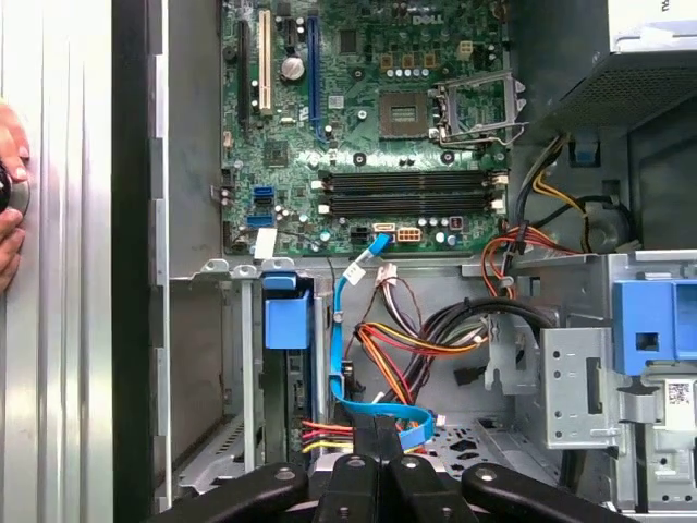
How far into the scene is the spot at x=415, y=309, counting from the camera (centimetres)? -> approx. 37.5 cm
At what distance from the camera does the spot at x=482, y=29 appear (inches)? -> approx. 14.5 in
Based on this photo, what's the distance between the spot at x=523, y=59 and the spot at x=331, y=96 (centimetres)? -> approx. 15.9 cm
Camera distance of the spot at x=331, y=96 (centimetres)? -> approx. 37.2 cm
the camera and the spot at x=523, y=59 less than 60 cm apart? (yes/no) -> yes
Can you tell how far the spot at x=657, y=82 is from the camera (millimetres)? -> approx. 258 mm
